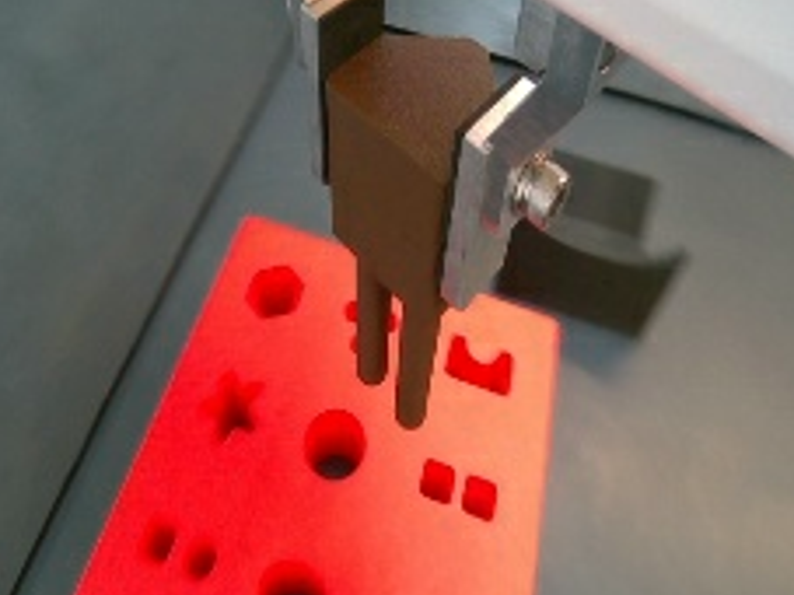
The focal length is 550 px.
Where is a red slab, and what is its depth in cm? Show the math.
Position in the image: (421, 554)
Endpoints: (147, 440), (532, 571)
Size in pixels = √((532 - 147)² + (571 - 440)²) = 407 px
Physical size ≈ 22.6 cm
Distance from the camera = focal length × physical size / size in pixels = 550 × 22.6 / 407 = 30.5 cm
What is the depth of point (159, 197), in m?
0.43
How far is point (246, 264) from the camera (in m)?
0.38
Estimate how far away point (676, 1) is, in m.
0.06
